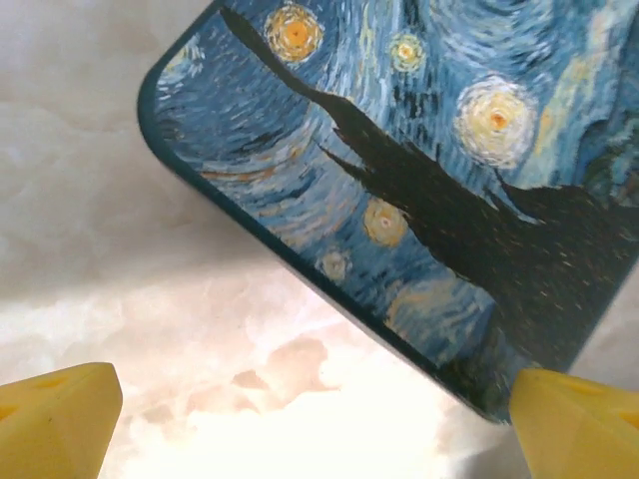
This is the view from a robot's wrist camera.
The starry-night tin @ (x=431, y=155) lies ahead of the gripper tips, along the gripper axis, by 2.5 centimetres.
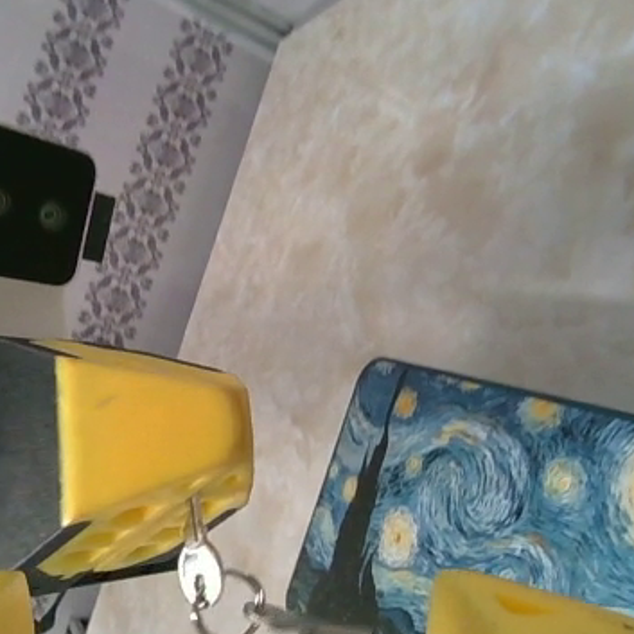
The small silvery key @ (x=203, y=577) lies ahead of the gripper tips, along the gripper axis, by 3.9 centimetres.
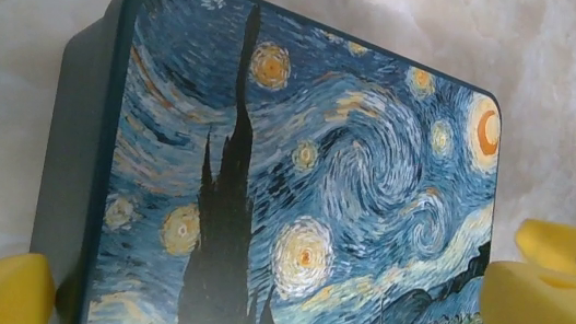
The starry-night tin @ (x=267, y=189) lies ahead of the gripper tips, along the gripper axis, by 2.7 centimetres.
